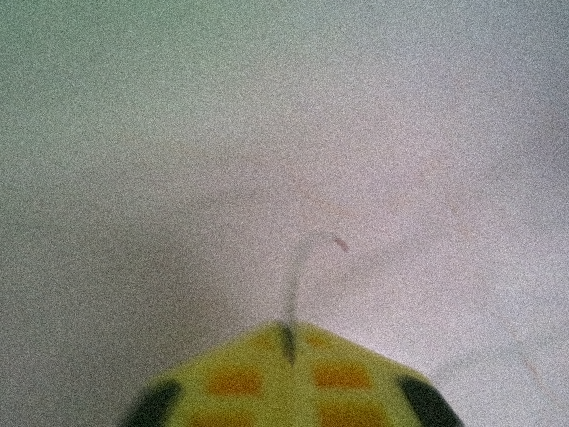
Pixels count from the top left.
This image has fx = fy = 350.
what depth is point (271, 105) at Maybe 13.9 cm.
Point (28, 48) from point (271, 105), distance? They're about 8.3 cm apart.
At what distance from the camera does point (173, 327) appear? The depth is 11.6 cm.
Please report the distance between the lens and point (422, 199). Maybe 15.9 cm.
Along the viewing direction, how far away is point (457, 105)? Around 17.5 cm.
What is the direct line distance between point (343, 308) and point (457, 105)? roughly 11.8 cm
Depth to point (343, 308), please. It's about 13.8 cm away.
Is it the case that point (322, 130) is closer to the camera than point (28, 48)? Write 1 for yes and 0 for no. 0
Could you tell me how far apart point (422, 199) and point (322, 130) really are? That's roughly 5.7 cm.
